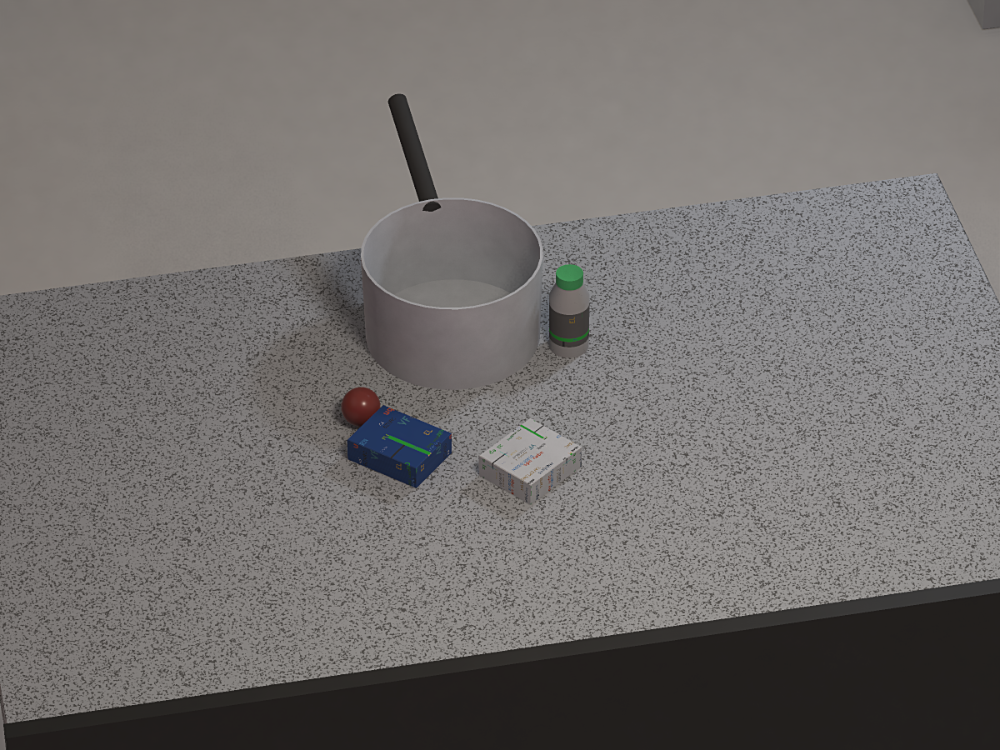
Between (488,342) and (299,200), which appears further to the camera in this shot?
(299,200)

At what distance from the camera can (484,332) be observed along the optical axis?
473.8cm

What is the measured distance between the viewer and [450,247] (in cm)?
490.0

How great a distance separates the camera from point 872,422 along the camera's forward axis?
4.738 meters

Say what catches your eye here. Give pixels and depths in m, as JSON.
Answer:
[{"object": "box", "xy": [530, 461], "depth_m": 4.645}, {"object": "bottle", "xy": [569, 313], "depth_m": 4.785}]

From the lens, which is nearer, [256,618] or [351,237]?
[256,618]

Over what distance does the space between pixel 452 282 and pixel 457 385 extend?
0.185 meters

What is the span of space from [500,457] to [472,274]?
13.34 inches

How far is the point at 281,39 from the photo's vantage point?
6.392m

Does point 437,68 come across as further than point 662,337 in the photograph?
Yes

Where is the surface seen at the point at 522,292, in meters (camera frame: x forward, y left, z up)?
(4.740, -0.025, 0.090)

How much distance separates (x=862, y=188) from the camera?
5063 mm

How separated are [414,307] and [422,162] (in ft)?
0.801

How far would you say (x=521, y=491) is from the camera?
4.633 m

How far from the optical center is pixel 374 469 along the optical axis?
15.340ft

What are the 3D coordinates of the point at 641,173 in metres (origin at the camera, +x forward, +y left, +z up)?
(6.136, -0.199, 0.283)

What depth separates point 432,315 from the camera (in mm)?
4716

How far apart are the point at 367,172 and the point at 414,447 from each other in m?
1.525
